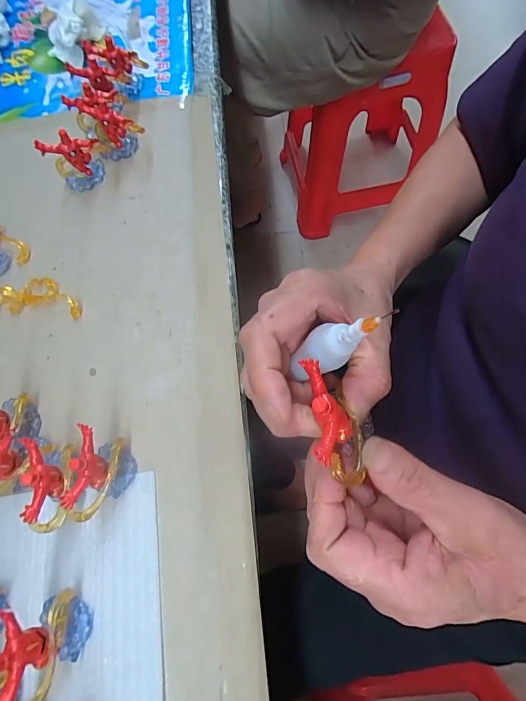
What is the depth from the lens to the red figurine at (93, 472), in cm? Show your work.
Edges: (91, 428), (70, 517)
Real size across the line of sight ≈ 6.1 cm
Size in pixels = √((91 − 70)² + (517 − 428)²) = 91 px
Focal length ≈ 370 px
Distance = focal length × real size / size in pixels = 370 × 6.1 / 91 = 24.8 cm
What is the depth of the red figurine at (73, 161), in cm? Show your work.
Edges: (58, 130), (102, 181)
Real size across the line of sight ≈ 6.2 cm
Size in pixels = √((102 − 58)² + (181 − 130)²) = 67 px
Distance = focal length × real size / size in pixels = 370 × 6.2 / 67 = 34.2 cm
